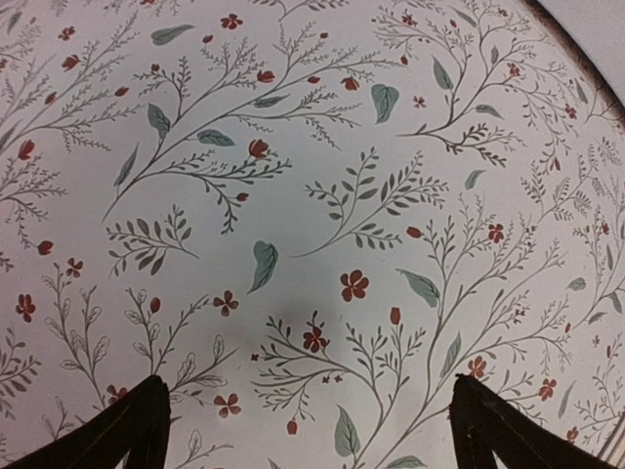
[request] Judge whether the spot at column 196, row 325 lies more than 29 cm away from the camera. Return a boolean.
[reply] False
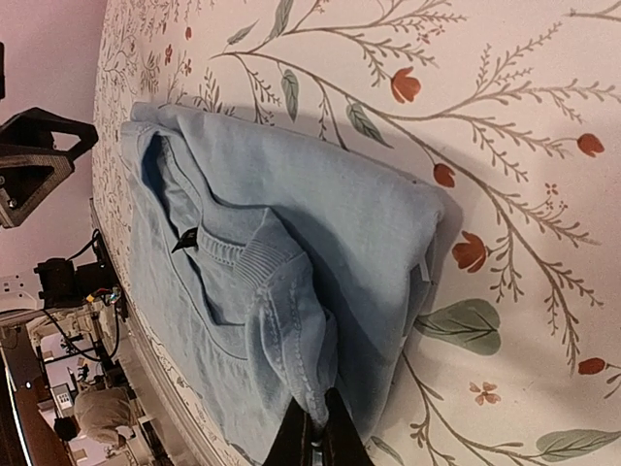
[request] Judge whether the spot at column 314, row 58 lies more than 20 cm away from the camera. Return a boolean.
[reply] False
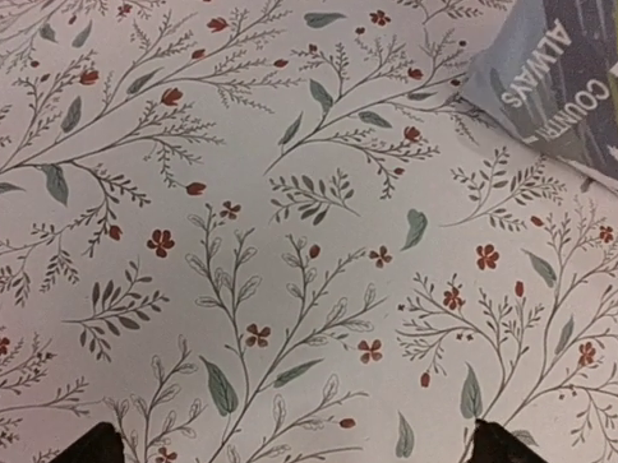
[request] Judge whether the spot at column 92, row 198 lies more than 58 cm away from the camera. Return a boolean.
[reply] False
